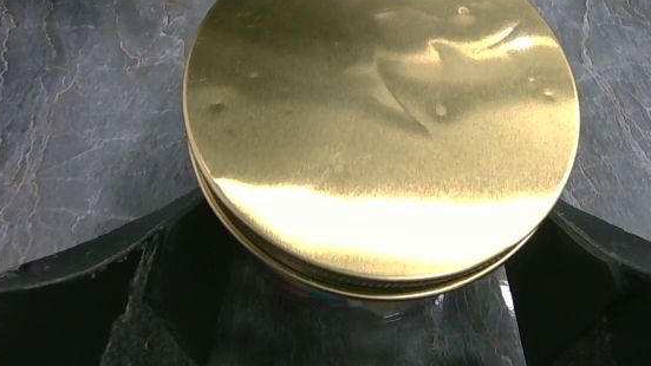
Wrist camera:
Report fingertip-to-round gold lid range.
0.064m
